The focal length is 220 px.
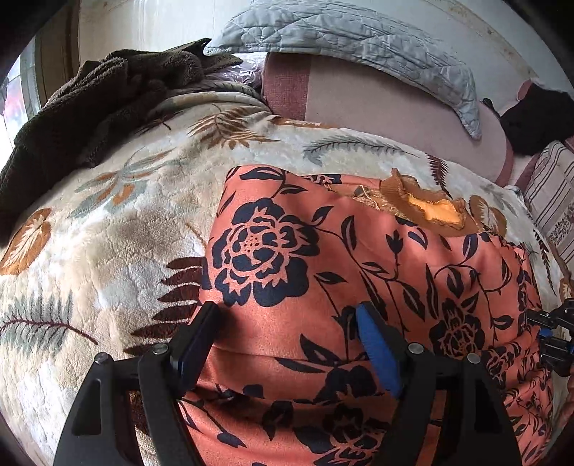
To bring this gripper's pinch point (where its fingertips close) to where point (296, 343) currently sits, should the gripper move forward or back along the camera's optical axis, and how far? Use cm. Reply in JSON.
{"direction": "back", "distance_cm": 2.3}

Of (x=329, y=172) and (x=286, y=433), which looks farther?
(x=329, y=172)

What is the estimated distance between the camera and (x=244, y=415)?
9.1cm

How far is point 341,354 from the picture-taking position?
0.107m

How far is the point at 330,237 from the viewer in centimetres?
15.1

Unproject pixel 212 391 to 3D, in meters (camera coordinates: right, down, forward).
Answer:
(-0.041, 0.080, 0.098)

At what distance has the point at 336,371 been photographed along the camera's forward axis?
104 mm

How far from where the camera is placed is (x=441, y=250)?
157mm

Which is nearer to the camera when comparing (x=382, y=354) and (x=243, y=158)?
(x=382, y=354)

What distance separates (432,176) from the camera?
12.10 inches

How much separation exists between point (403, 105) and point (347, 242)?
1.381ft

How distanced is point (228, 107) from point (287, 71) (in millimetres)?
154

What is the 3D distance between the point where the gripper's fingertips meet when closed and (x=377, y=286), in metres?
0.063

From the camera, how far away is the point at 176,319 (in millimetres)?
129

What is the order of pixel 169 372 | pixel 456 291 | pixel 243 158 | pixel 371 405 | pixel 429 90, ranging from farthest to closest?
pixel 429 90 → pixel 243 158 → pixel 456 291 → pixel 371 405 → pixel 169 372

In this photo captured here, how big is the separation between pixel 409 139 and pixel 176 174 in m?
0.481

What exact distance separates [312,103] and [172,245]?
1.322 ft

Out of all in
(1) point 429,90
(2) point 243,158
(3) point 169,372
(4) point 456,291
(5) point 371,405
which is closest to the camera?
(3) point 169,372

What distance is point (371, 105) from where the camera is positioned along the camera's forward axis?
370mm

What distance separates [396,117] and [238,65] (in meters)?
0.402

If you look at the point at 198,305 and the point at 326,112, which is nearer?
the point at 198,305

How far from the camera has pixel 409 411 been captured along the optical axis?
0.043m

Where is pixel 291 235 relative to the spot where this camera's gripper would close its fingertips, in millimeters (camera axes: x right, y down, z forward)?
(3, -42, 6)

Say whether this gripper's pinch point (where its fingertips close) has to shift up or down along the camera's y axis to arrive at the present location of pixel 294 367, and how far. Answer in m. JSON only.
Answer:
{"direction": "down", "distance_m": 0.030}

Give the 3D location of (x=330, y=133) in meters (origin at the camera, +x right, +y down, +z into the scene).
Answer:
(0.078, -0.198, 0.346)

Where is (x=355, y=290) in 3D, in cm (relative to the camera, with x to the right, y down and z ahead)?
(4.3, 2.8, 13.1)

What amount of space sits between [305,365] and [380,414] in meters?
0.067
